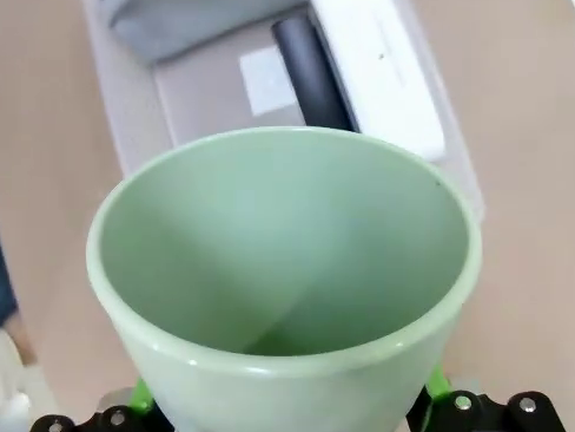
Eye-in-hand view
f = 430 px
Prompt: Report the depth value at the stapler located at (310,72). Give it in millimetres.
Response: Looks like 274 mm.

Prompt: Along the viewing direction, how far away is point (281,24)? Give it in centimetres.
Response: The depth is 27.0 cm.

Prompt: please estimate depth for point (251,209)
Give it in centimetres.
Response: Maybe 12.6 cm.

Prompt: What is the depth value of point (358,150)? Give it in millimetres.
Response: Close to 115 mm.

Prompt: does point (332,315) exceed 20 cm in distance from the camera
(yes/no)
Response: No

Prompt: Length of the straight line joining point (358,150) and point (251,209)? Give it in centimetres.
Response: About 3.6 cm, straight-line.

